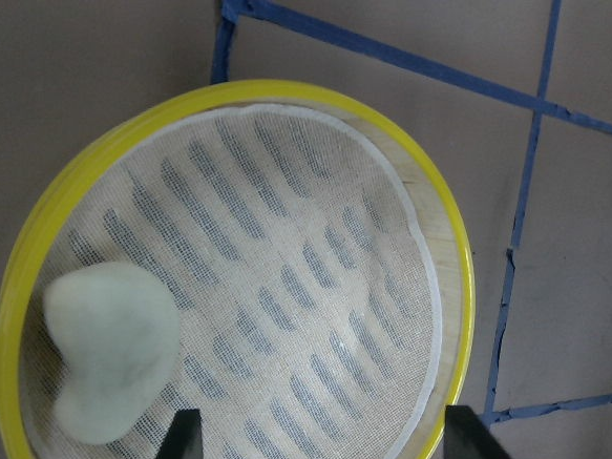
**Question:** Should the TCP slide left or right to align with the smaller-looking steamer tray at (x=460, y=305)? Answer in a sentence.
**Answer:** From the hand's current position, the smaller-looking steamer tray at (x=460, y=305) is to the right.

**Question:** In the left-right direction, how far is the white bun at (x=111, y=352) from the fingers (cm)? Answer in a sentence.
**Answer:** The arm's lateral step to align the jaws with the white bun at (x=111, y=352) is 8.1 cm left.

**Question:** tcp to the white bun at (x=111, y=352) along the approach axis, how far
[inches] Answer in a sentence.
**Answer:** Counting only the direction the gripper points, the white bun at (x=111, y=352) is ahead of the jaw tips by 1.4 in.

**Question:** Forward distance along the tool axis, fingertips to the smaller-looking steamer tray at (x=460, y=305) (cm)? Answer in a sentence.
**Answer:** Only counting the approach direction, the smaller-looking steamer tray at (x=460, y=305) is forward of the fingertip plane by 10.7 cm.

